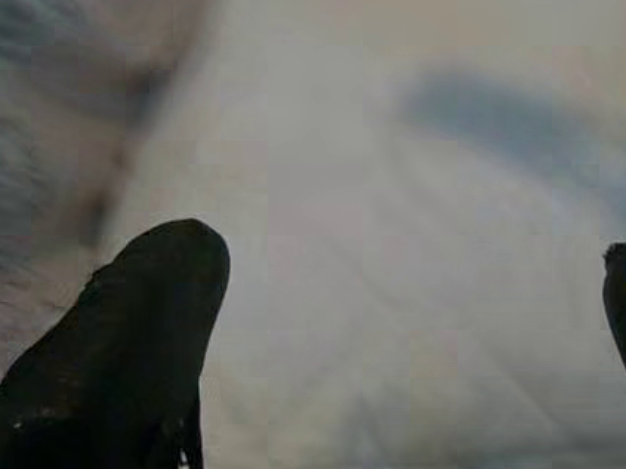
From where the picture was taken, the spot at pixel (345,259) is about 31.1 centimeters away.
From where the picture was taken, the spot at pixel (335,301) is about 30.1 centimeters away.
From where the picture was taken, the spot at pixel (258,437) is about 28.5 centimeters away.
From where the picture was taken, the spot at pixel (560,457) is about 28.3 centimeters away.
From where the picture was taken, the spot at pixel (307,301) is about 30.4 centimeters away.
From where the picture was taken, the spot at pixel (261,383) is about 29.1 centimeters away.
